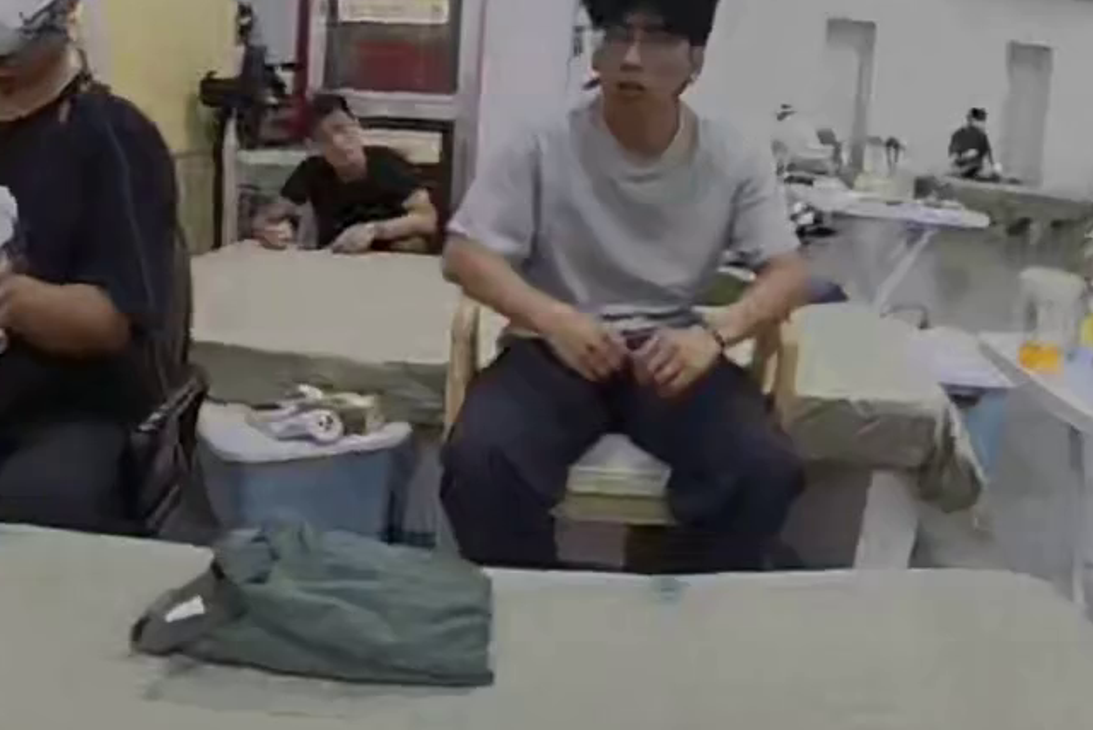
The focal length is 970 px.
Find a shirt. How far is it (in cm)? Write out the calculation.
Location: (624, 235)
Endpoints: (497, 144), (738, 257)
Apparent size = sqrt((738 - 497)^2 + (257 - 144)^2) = 266 px
Physical size: about 44.4 cm
Depth = focal length * physical size / apparent size = 970 * 44.4 / 266 = 161.9 cm
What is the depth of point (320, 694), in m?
0.79
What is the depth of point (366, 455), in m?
1.82
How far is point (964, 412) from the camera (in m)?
2.65
